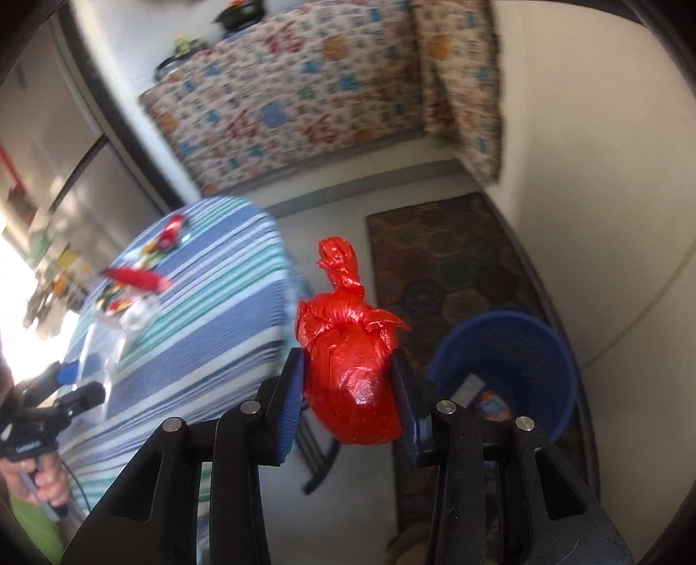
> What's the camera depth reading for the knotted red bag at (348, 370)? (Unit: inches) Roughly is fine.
approximately 4 inches
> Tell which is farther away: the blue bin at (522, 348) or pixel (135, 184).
pixel (135, 184)
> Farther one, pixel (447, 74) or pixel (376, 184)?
pixel (376, 184)
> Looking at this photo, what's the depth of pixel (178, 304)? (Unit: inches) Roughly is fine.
approximately 13 inches
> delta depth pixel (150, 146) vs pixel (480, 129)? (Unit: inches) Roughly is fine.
approximately 5 inches
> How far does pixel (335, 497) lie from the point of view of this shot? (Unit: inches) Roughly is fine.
approximately 20 inches
